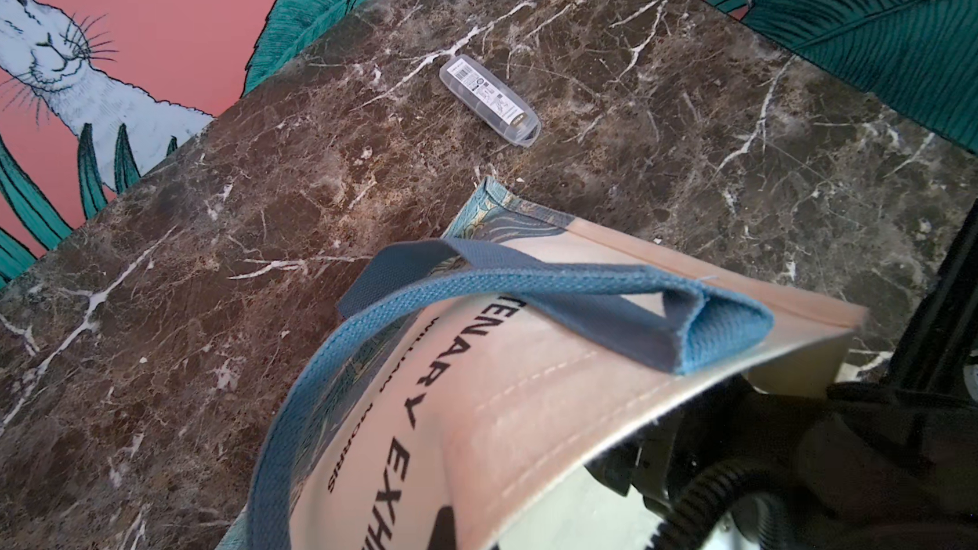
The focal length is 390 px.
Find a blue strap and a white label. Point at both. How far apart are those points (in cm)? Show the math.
Blue strap: pixel (574, 292), depth ≈ 11.2 cm
White label: pixel (462, 72), depth ≈ 45.7 cm
Offset in the image plane ≈ 25.3 cm
Depth offset = 45.7 - 11.2 = 34.5 cm
Total distance = √(offset in the image plane² + depth offset²) = √(25.3² + 34.5²) = 42.8 cm
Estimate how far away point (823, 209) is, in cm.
42.2
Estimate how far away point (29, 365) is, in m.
0.38
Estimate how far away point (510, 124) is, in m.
0.44
